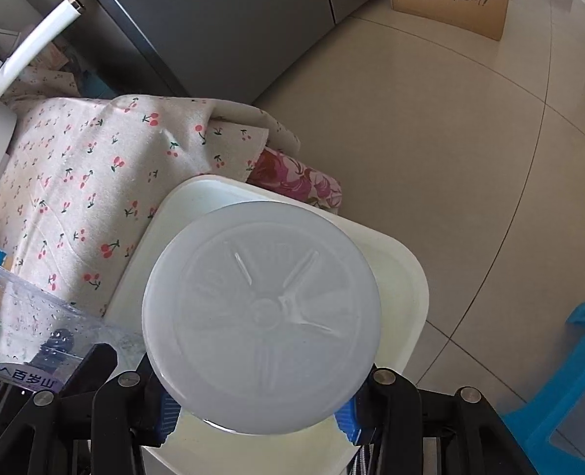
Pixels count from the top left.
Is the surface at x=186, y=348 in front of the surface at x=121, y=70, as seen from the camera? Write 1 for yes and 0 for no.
1

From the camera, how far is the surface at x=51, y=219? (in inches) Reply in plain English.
It's 8.0 inches away.

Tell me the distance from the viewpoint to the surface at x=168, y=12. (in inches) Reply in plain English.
Roughly 11.9 inches from the viewpoint.

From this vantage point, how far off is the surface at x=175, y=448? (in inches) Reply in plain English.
About 7.1 inches from the camera.

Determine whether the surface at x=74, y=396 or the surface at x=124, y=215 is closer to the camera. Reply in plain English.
The surface at x=74, y=396 is in front.

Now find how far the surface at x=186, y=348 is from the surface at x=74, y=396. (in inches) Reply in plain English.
1.7 inches

